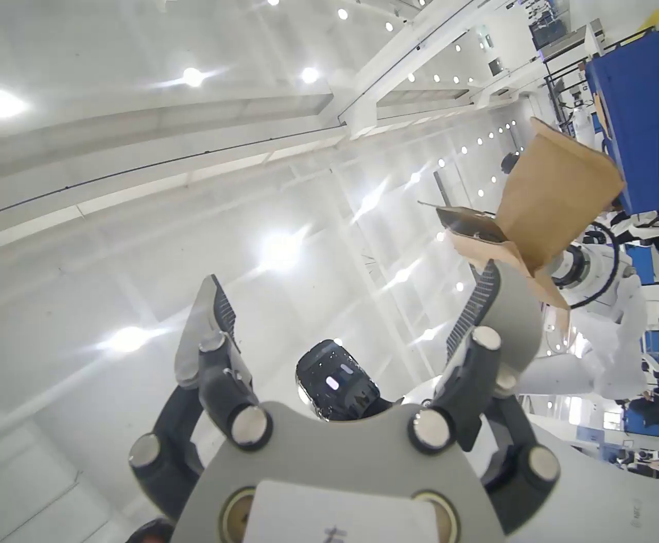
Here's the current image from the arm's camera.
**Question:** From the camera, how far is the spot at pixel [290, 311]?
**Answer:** about 4.024 m

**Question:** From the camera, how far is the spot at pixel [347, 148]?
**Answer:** about 5.072 m

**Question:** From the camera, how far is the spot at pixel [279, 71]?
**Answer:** about 3.928 m

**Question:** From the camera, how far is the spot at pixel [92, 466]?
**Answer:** about 2.920 m

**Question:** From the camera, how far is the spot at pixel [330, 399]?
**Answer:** about 0.575 m

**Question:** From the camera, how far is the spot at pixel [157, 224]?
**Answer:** about 3.371 m

